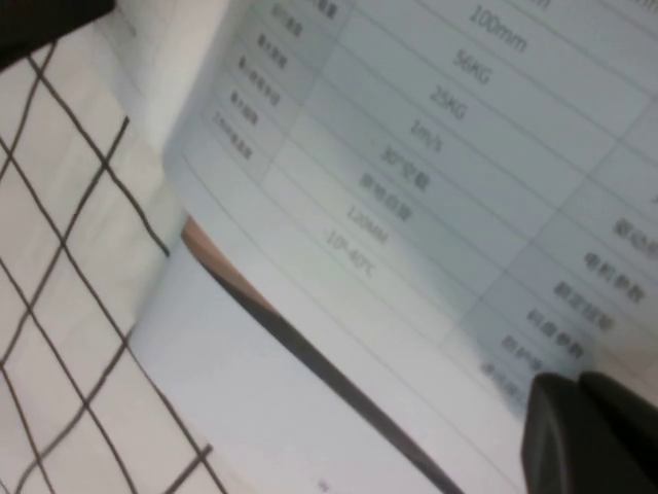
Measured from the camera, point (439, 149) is 12 cm away.
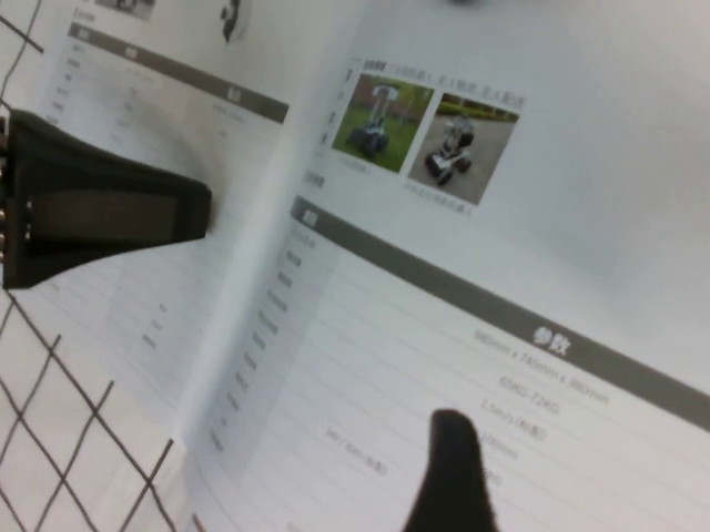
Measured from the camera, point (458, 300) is 20 cm away.
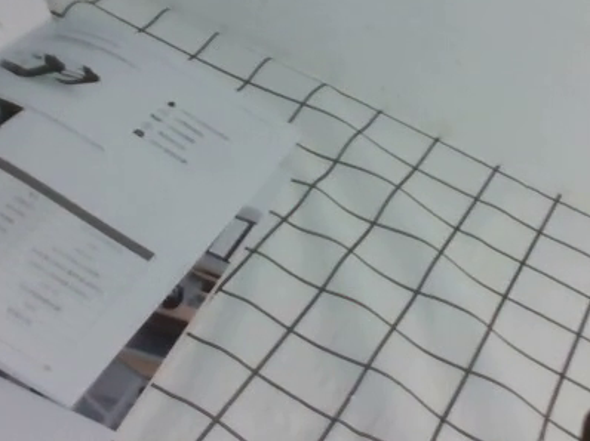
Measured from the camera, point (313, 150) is 62 cm away.
